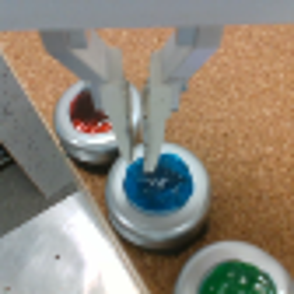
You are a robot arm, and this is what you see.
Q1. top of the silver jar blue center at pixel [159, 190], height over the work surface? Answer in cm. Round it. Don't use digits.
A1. five centimetres

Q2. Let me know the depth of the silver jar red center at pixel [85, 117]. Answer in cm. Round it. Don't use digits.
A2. twenty-six centimetres

